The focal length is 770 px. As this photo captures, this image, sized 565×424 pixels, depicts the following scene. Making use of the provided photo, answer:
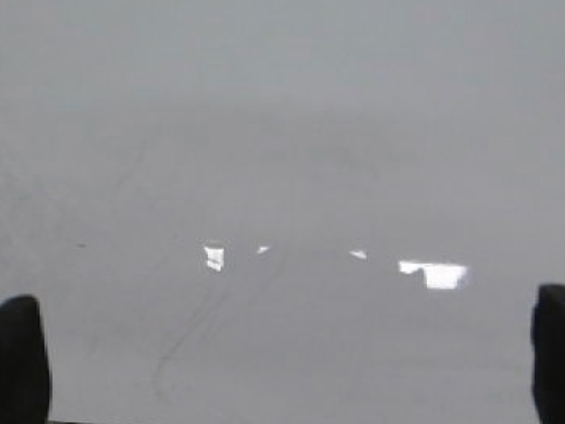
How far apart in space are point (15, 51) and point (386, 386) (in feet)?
0.66

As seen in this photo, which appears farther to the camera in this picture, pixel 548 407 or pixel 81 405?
pixel 81 405

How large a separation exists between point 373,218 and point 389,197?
10 millimetres

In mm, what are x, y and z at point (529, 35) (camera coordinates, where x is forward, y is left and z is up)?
(308, -100, 71)

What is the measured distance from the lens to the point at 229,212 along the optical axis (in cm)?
31.5

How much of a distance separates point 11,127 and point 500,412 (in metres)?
0.23

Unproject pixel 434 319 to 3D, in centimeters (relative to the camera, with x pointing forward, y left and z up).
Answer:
(31.3, -6.0, -4.2)

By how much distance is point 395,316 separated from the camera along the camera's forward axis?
313 mm

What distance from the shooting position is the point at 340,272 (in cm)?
31.4

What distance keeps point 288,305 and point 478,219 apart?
8.3 cm

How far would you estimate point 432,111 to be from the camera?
1.020 feet

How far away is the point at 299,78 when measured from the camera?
31.3cm

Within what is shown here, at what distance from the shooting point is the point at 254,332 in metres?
0.32

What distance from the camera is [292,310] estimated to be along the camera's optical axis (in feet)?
1.03

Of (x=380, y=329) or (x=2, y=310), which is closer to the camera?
(x=2, y=310)

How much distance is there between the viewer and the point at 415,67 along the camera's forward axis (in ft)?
1.02

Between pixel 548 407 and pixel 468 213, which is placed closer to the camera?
pixel 548 407

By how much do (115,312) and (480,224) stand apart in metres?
0.15

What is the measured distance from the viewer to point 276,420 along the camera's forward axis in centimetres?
31.7

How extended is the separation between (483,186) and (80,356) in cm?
17.4

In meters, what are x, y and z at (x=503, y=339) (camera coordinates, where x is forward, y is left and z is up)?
(0.312, -0.087, -0.049)
